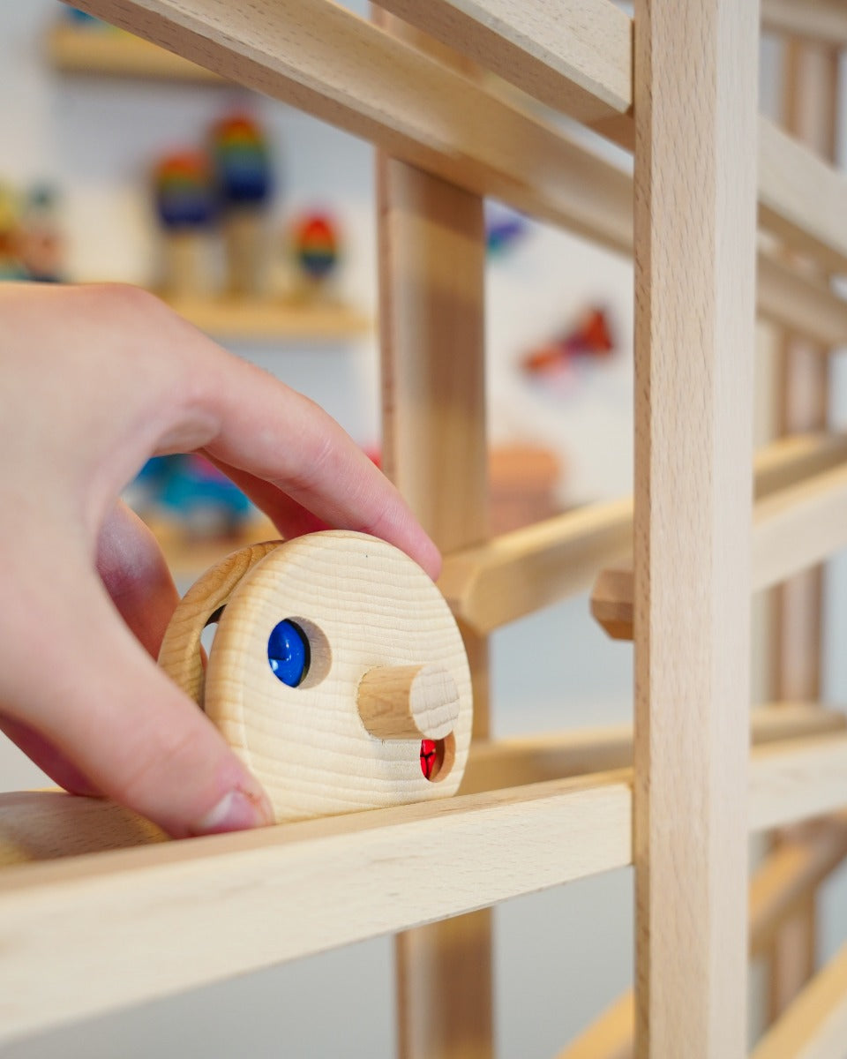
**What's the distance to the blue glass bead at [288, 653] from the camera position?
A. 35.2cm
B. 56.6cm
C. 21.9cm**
A

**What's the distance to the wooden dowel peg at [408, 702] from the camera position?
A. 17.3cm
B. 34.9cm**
B

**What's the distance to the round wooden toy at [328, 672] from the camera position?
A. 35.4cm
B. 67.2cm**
A

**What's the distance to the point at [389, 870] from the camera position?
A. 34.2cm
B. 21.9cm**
A

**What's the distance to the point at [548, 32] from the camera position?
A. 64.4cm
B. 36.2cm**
B

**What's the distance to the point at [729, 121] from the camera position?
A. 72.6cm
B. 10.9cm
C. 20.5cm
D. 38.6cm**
D

